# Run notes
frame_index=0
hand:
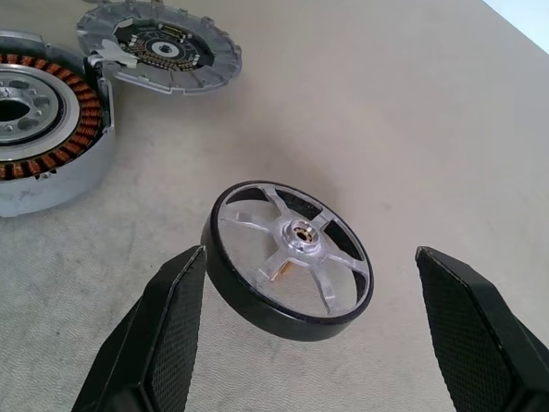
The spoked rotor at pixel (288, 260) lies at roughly 6.3 inches from the camera.
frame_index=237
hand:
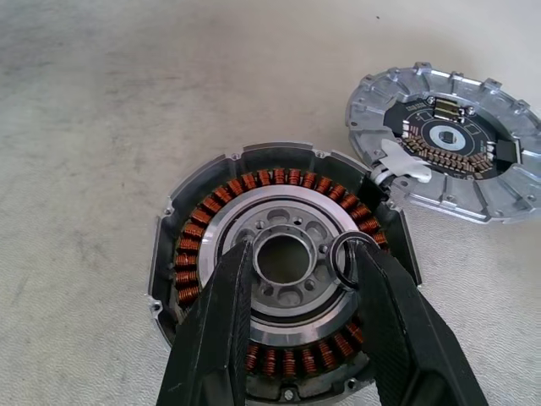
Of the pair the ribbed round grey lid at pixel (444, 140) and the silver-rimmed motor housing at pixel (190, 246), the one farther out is the ribbed round grey lid.
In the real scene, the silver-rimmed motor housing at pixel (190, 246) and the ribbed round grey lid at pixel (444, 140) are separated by 4.5 inches, point to point.
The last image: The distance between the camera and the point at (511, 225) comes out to 5.9 inches.
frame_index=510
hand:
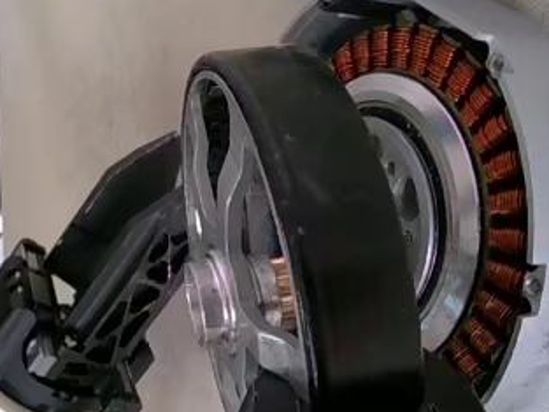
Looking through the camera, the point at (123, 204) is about 9.5 inches away.
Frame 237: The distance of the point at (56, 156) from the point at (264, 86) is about 4.5 inches.
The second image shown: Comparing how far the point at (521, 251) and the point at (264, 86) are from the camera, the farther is the point at (264, 86).
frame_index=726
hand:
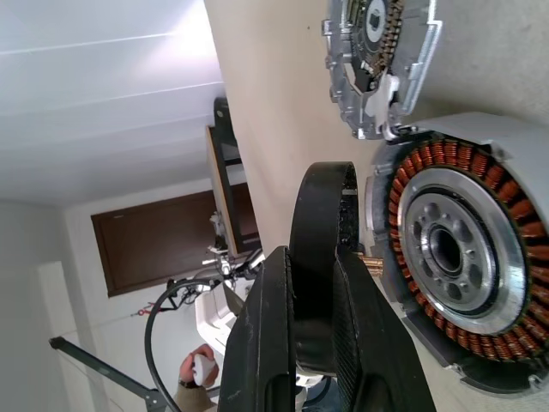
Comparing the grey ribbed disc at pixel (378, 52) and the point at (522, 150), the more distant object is the grey ribbed disc at pixel (378, 52).
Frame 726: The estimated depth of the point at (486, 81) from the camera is 4.6 inches.
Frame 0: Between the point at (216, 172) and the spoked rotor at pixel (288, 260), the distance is 2.9 inches.
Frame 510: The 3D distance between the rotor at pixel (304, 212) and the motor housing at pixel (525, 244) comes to 1.9 inches.
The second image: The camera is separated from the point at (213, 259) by 4.4 inches.
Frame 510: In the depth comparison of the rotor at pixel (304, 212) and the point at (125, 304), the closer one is the rotor at pixel (304, 212).
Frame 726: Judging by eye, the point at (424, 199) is 4.9 inches from the camera.
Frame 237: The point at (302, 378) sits 3.9 inches from the camera.
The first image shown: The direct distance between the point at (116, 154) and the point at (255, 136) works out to 3.2 inches.
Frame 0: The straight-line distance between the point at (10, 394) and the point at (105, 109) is 5.0 inches.
